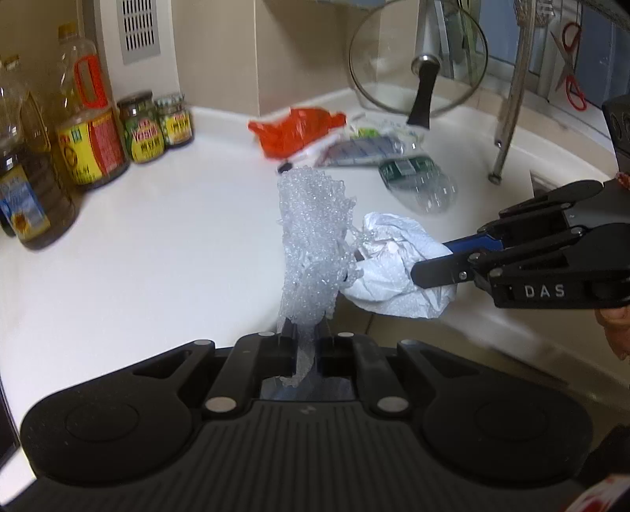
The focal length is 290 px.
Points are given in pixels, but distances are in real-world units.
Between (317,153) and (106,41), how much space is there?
1.427ft

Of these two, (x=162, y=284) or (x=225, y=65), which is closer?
(x=162, y=284)

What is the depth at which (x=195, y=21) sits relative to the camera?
36.1 centimetres

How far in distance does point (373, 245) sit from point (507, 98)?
673mm

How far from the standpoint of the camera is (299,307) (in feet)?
0.46

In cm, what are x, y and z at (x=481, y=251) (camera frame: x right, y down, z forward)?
(10.1, 0.0, 14.7)

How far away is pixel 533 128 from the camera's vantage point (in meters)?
0.51

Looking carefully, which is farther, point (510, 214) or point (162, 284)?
point (162, 284)

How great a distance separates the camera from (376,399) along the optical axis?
6.0 cm

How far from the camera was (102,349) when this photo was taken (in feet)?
0.67

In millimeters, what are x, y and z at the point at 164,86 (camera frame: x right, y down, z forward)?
(-278, -323, 457)

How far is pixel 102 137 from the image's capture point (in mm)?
352

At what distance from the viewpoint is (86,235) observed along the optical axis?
31.3 centimetres

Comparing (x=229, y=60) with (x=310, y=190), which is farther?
(x=229, y=60)

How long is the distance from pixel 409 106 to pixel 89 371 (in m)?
0.82

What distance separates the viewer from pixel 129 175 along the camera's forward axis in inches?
16.59

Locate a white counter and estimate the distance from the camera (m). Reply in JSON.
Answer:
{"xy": [138, 256], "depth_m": 0.289}

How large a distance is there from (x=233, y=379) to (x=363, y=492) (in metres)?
0.05
